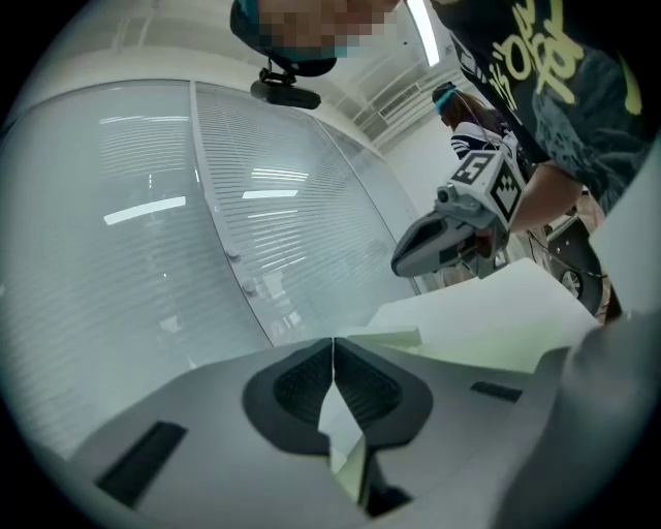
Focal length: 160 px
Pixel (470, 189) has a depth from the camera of 14 cm.
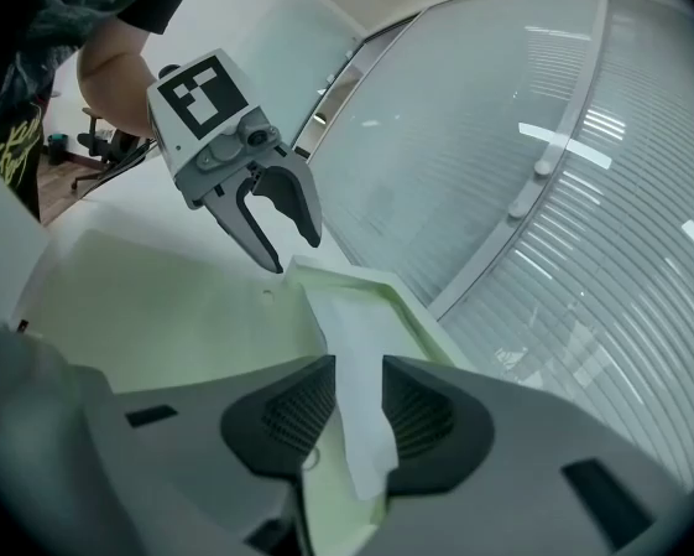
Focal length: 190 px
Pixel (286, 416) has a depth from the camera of 7 cm.
